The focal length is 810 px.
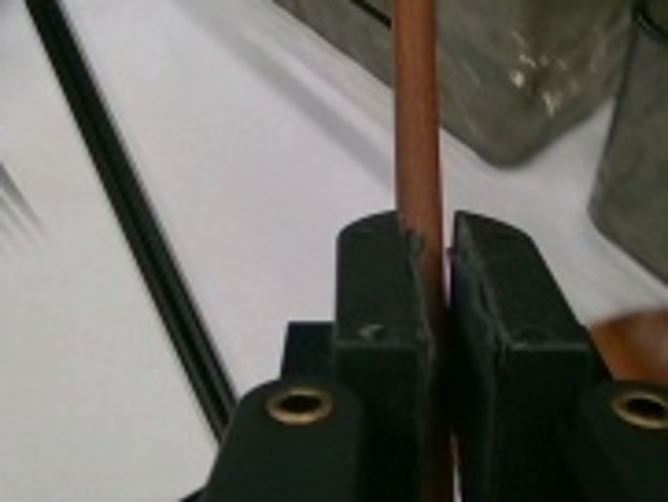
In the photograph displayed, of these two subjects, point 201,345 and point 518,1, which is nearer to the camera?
point 518,1

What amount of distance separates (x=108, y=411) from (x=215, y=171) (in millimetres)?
88

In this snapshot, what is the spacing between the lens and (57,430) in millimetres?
222

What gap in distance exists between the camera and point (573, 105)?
0.251 meters

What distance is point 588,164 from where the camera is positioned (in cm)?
25.3

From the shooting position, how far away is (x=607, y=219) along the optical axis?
23.0cm

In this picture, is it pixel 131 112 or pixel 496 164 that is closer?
pixel 496 164

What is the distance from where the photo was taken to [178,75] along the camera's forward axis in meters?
0.300

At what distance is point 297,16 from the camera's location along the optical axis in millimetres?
309

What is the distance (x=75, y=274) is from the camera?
252 millimetres

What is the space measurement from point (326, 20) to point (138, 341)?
135mm

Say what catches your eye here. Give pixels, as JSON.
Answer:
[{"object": "brown chopstick", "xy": [411, 12]}]

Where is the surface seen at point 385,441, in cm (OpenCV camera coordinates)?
(0.5, 1.7, 7.2)

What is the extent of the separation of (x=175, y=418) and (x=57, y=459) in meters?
0.033

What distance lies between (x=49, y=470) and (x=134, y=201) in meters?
0.090

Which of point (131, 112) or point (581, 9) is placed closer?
point (581, 9)

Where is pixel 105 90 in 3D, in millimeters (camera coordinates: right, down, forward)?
(-86, -61, 301)

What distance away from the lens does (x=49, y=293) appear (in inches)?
9.81
